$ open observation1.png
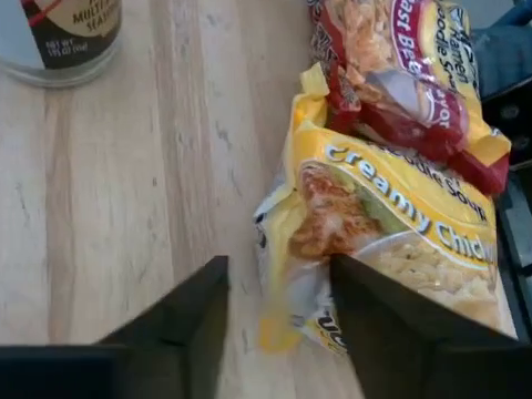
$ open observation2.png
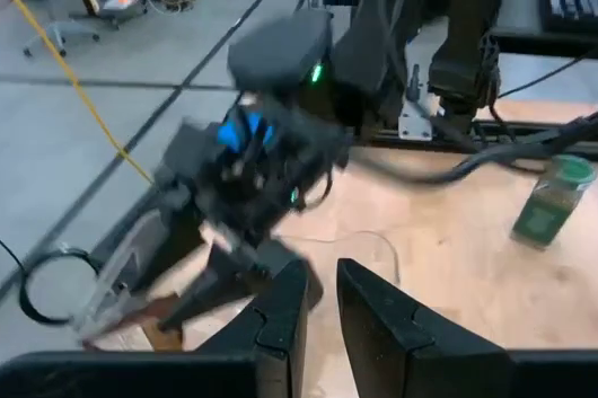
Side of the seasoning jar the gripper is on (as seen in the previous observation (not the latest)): right
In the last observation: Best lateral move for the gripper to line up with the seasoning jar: right.
